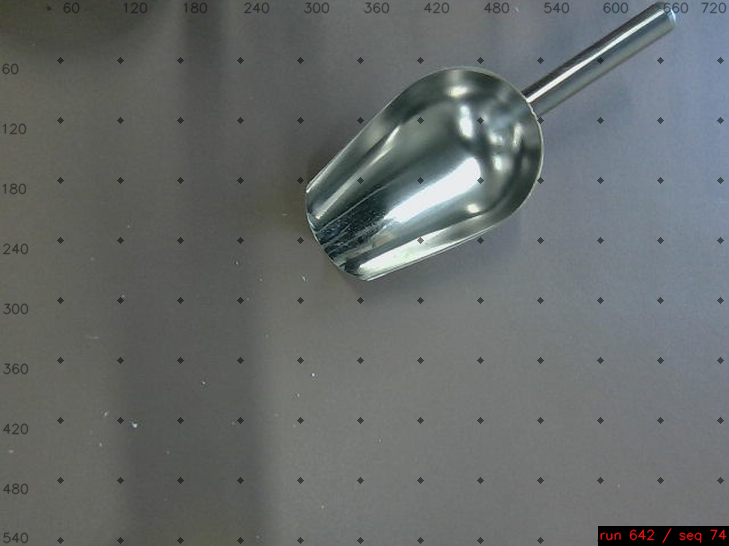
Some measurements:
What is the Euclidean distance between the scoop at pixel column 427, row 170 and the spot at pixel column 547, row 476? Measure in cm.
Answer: 21.7 cm
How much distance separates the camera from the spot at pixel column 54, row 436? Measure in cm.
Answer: 33.5 cm
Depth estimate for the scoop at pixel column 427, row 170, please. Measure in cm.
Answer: 31.9 cm
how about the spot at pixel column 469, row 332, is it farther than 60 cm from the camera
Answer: No
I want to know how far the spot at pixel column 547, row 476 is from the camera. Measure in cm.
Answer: 35.0 cm
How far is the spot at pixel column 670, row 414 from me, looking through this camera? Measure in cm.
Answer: 35.4 cm
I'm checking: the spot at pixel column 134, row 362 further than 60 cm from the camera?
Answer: No
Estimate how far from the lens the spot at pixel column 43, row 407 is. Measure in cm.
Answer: 33.4 cm
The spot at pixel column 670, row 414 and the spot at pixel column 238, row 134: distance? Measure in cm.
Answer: 34.1 cm
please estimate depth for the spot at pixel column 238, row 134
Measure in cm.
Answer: 33.8 cm
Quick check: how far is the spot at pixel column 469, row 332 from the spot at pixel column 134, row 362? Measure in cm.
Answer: 21.7 cm
